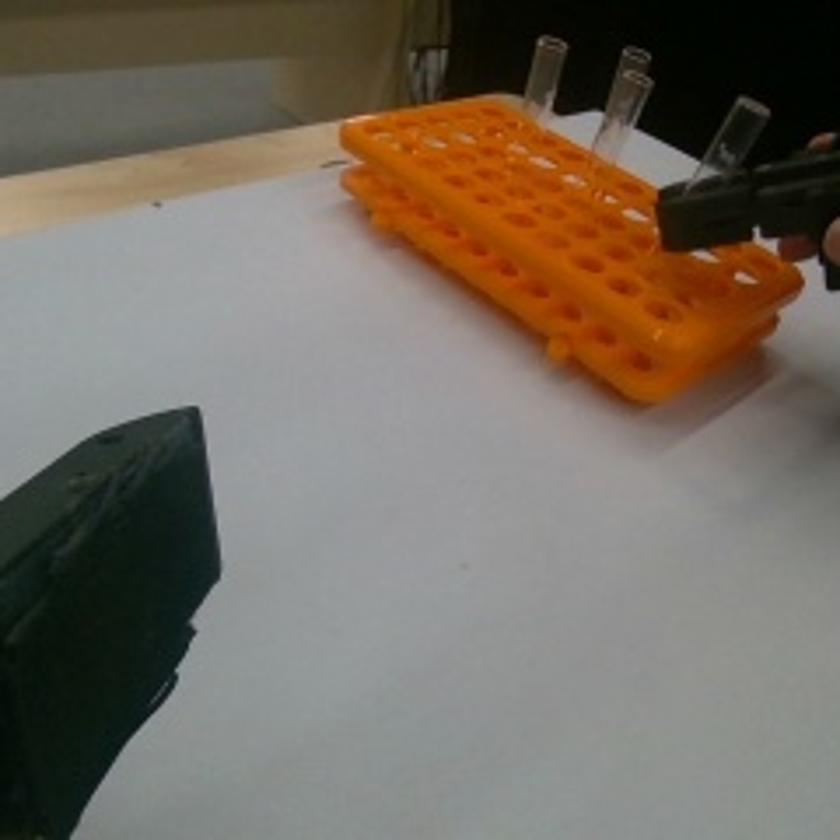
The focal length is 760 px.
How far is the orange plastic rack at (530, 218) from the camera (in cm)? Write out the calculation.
Physical size: about 24.9 cm
Edge pixels: (343, 127), (746, 352)
Apparent size = sqrt((746 - 343)^2 + (352 - 127)^2) = 462 px
Depth = focal length * physical size / apparent size = 760 * 24.9 / 462 = 41.0 cm
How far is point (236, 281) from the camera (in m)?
0.376
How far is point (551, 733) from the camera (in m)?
0.231
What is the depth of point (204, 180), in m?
0.484
